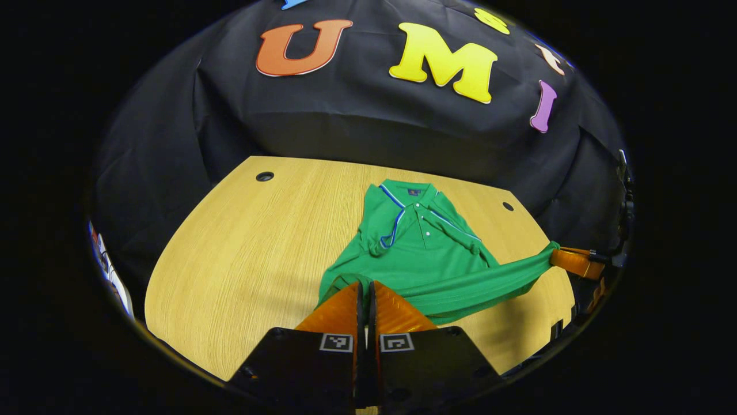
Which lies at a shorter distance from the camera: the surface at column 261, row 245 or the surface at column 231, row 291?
surface at column 231, row 291
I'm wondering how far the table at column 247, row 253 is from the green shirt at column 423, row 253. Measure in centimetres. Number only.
31.2
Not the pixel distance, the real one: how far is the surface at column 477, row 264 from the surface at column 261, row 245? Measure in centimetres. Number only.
40.3
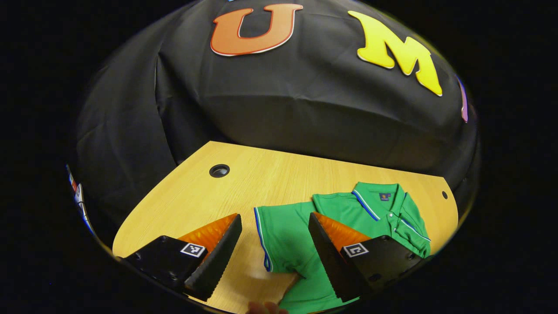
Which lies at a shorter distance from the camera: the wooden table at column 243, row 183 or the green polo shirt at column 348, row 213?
green polo shirt
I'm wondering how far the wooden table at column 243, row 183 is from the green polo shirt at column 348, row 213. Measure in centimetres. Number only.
22.4
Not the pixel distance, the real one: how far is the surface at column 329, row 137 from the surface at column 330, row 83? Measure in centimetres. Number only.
16.2
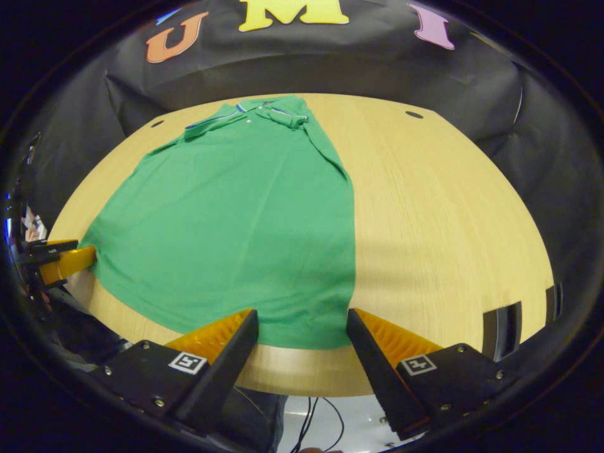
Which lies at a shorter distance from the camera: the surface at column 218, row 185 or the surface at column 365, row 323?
surface at column 365, row 323
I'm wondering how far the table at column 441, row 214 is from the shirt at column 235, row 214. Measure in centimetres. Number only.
23.8
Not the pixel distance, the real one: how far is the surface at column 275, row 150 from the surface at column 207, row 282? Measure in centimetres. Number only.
22.5
